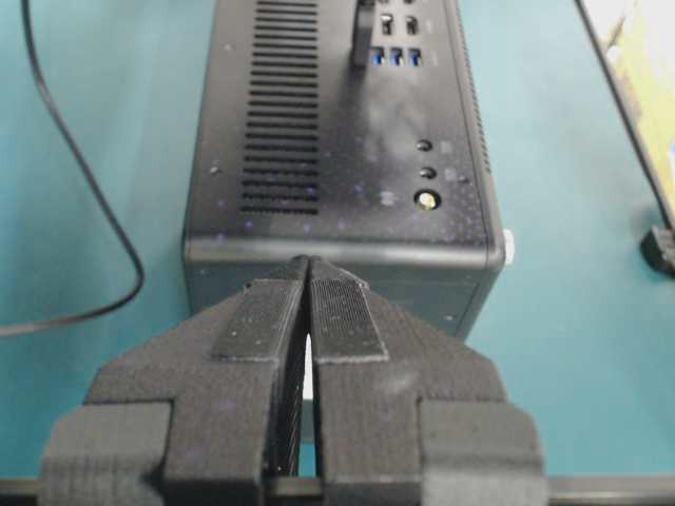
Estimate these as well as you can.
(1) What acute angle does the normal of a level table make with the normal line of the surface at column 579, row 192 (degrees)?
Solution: 0
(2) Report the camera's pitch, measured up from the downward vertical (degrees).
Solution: 35
